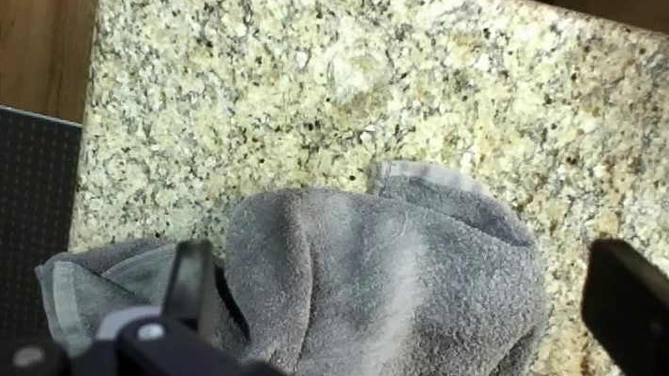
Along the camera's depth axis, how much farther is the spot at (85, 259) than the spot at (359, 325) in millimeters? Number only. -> 83
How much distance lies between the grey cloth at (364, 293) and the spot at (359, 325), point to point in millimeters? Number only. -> 27
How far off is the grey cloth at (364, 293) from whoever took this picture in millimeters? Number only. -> 563
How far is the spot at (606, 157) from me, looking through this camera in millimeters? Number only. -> 610
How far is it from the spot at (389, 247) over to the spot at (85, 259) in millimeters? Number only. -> 287
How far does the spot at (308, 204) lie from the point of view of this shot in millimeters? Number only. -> 595
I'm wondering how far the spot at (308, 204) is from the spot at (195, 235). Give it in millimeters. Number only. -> 118
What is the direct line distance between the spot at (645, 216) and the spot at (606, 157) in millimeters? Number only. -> 67
